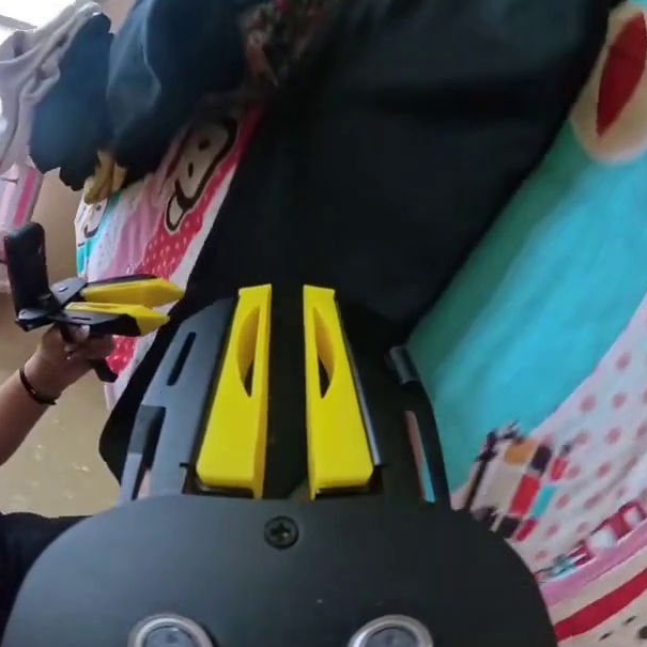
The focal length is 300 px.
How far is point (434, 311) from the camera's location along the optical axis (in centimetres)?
16.2

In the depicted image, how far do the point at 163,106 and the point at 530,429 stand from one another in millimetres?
377

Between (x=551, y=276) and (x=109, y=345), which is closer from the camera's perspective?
(x=551, y=276)

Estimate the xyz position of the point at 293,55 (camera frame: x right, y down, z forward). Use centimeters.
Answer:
(-1.9, -24.6, 20.7)

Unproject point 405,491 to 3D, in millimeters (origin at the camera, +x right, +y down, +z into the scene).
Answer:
(19, 37, 61)

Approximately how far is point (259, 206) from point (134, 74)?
218 millimetres

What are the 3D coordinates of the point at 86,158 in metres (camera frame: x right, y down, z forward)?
(-0.395, -0.276, 0.352)

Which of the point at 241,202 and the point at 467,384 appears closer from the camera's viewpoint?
the point at 467,384

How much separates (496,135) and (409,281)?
0.325 feet

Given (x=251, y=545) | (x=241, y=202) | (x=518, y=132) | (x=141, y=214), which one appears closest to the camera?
(x=251, y=545)

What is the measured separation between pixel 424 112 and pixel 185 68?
207mm

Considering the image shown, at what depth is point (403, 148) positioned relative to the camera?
0.515ft

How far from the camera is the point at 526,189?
135mm

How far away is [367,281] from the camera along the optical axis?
0.171 metres

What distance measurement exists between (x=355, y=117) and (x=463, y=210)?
9.6 centimetres

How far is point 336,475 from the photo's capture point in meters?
0.063

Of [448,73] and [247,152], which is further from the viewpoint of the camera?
[247,152]

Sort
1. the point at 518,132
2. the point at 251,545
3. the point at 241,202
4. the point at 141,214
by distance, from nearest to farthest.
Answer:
the point at 251,545
the point at 518,132
the point at 241,202
the point at 141,214

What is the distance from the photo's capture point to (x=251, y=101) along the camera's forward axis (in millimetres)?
242

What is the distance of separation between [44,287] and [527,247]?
0.405 m

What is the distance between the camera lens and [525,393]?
0.440ft

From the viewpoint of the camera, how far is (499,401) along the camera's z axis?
14.0 cm

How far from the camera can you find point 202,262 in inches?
9.87
